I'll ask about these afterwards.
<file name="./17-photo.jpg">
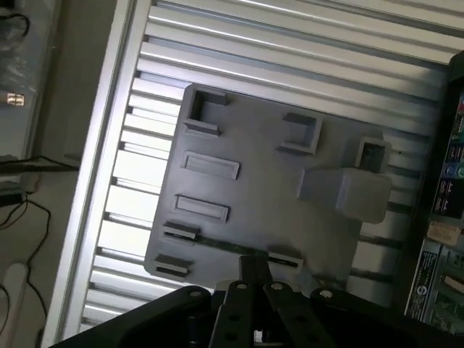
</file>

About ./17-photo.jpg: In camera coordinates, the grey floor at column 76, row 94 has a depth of 113.6 centimeters.
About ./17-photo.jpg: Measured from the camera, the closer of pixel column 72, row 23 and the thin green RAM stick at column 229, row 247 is the thin green RAM stick at column 229, row 247.
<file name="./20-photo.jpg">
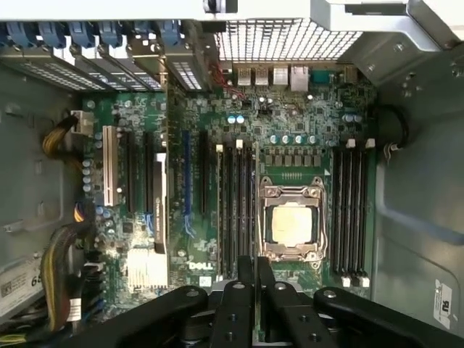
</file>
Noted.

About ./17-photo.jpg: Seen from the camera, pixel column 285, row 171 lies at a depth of 30.2 centimeters.
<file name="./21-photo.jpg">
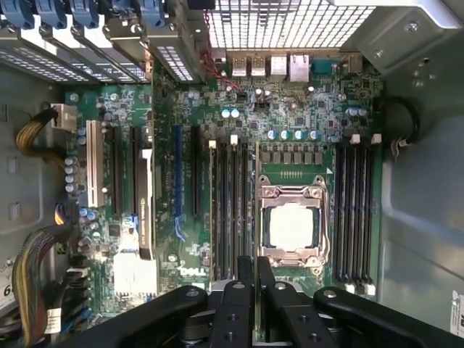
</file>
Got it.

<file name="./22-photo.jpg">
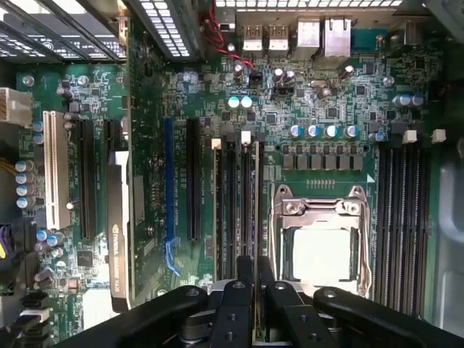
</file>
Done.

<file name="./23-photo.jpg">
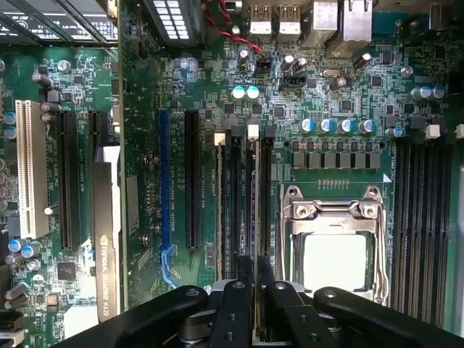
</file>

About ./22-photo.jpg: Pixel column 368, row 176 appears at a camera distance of 21.4 centimeters.
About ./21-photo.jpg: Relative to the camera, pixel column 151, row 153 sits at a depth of 22.1 centimeters.
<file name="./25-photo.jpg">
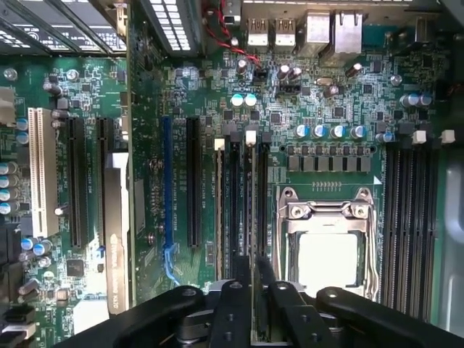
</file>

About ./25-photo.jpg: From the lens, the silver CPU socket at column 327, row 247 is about 20.3 centimeters away.
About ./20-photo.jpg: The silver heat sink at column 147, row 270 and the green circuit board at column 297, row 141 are 21.5 centimeters apart.
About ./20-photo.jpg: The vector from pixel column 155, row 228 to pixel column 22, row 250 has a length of 11.3 centimeters.
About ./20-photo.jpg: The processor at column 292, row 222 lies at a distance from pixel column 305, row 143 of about 8.7 centimeters.
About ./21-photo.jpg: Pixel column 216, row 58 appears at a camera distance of 25.6 centimeters.
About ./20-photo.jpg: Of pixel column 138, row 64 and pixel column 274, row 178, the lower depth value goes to pixel column 138, row 64.
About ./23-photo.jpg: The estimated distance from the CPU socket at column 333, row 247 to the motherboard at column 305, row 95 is 10.4 centimeters.
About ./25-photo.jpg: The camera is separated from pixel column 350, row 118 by 20.4 centimeters.
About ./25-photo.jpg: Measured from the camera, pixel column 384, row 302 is 21.3 centimeters away.
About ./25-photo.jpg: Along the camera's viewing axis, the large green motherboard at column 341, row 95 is 20.3 centimeters out.
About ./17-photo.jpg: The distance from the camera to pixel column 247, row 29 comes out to 30.9 centimeters.
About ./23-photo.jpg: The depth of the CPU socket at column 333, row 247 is 19.1 centimeters.
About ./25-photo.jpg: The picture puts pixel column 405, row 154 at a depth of 20.4 centimeters.
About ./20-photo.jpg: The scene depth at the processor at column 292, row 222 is 30.7 centimeters.
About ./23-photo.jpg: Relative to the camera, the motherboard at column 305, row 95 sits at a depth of 19.1 centimeters.
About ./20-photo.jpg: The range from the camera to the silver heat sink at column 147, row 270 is 31.4 centimeters.
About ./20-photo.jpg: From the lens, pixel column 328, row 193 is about 31.2 centimeters away.
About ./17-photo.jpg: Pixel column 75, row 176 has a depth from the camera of 117.5 centimeters.
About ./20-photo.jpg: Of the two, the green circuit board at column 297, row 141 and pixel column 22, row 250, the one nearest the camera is pixel column 22, row 250.
